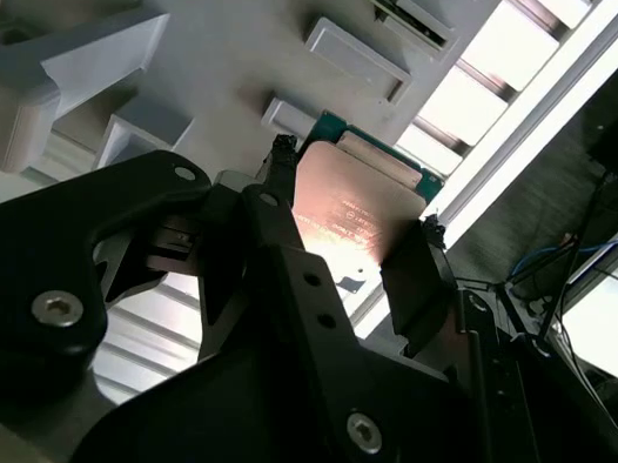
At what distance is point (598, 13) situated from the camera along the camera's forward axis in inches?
9.55

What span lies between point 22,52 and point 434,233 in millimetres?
134

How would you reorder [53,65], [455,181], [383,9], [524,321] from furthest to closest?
[524,321] > [455,181] > [383,9] > [53,65]

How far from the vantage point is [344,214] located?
0.147 meters

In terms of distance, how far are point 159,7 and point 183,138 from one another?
7.0 centimetres

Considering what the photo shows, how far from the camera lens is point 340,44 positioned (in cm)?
23.7

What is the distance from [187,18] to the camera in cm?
24.3

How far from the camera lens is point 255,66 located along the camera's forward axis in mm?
254

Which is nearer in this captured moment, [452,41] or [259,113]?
[452,41]

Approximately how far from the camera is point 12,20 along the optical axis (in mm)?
246

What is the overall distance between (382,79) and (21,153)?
0.176 metres

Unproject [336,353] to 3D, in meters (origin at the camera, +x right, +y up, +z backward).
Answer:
(0.004, -0.019, -0.072)

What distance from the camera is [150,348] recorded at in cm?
37.7

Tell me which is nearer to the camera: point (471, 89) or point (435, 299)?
point (435, 299)

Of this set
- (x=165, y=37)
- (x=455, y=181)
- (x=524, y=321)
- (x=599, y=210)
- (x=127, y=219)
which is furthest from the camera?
(x=524, y=321)

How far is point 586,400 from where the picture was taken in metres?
0.096

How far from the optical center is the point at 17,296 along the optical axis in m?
0.062

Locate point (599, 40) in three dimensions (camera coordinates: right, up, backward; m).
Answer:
(0.158, 0.104, -0.250)

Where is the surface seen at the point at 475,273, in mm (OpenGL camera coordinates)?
(491, -123, -1367)

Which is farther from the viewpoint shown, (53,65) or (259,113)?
(259,113)

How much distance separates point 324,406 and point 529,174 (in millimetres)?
1281

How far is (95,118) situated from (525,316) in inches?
53.65

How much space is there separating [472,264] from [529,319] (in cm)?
23.9
